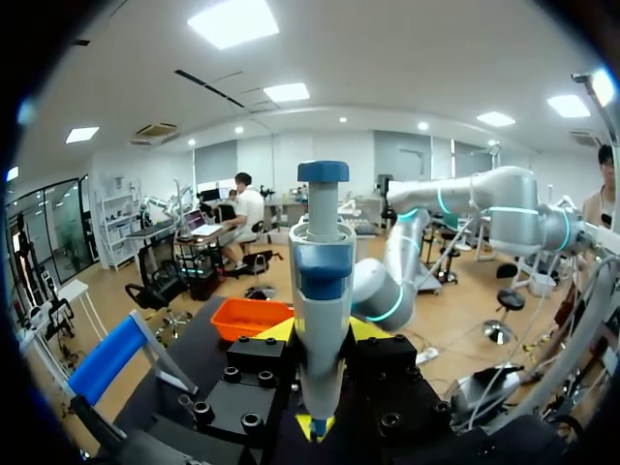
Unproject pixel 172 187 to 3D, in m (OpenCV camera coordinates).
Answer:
(-4.197, -1.561, 4.653)

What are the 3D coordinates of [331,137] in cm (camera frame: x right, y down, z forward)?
(31.7, -271.8, 484.3)

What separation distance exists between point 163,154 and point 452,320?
6.886 metres

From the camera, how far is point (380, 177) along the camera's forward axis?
5.047 meters

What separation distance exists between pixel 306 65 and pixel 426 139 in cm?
433.1

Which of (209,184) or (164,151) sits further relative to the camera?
(209,184)

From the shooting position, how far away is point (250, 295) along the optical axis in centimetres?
222.7

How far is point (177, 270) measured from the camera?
1516mm

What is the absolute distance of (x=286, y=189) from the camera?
5.207m

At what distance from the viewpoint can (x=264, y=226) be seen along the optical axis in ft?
13.893

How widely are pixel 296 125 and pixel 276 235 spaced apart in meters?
2.716

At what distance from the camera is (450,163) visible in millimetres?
4741

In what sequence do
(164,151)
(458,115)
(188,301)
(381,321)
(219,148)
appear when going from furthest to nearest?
(219,148)
(164,151)
(458,115)
(188,301)
(381,321)

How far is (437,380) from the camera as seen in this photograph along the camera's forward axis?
1.036 meters

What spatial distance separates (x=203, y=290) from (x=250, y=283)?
24.89 inches

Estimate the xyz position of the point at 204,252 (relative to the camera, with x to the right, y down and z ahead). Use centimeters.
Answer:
(-167.0, 15.2, 266.9)

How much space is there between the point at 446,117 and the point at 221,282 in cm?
491.8

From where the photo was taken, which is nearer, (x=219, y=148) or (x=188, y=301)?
(x=188, y=301)

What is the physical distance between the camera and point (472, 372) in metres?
0.999

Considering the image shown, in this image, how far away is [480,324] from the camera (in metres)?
1.475

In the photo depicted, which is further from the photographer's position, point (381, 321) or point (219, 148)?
point (219, 148)

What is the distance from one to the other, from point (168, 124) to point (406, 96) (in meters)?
4.237

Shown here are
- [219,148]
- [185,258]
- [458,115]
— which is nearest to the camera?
[185,258]
